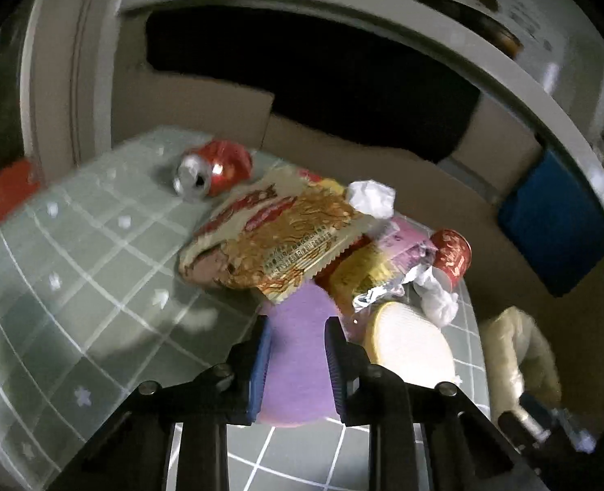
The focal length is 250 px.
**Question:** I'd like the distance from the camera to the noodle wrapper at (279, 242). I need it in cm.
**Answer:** 16.3 cm

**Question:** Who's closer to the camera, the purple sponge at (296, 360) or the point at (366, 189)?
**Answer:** The purple sponge at (296, 360)

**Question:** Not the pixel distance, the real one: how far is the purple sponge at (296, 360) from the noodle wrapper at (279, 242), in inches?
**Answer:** 3.0 in

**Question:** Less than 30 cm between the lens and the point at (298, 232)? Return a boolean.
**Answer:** True

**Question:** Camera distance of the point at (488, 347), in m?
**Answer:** 0.240 m

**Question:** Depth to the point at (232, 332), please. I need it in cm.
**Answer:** 17.0 cm

